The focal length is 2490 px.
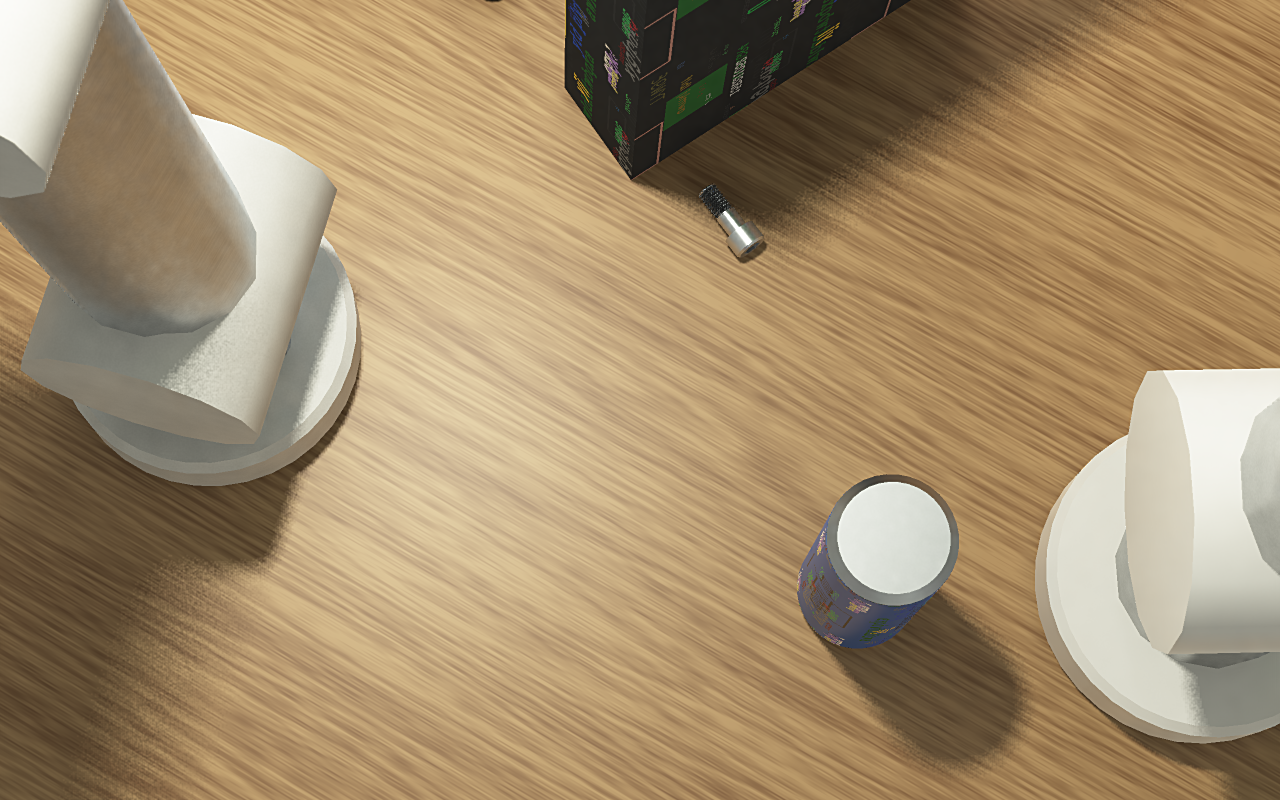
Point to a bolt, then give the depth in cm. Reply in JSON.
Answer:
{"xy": [732, 222], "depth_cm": 114.1}

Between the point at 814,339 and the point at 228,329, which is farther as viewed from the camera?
the point at 814,339

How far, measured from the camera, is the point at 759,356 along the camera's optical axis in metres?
1.140

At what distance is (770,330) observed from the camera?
1.143m

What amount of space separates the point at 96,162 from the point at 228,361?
19.0 centimetres

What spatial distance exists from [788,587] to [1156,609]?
0.216 meters

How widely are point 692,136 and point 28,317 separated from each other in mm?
315

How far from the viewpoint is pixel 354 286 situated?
114.2 centimetres

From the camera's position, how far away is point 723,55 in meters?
1.072

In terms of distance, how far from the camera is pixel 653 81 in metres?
1.043

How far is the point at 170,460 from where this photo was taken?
1.085 metres

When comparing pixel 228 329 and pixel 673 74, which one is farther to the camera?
pixel 673 74

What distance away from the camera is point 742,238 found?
1.137 metres

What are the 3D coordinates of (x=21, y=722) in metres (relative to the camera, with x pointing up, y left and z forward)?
(-0.141, 0.271, 1.091)

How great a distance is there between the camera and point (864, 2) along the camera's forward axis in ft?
3.726

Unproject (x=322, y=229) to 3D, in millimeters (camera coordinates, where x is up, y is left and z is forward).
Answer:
(71, 132, 1033)

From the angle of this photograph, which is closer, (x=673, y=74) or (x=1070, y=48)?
(x=673, y=74)

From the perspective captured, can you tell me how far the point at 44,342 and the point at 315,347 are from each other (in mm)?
146
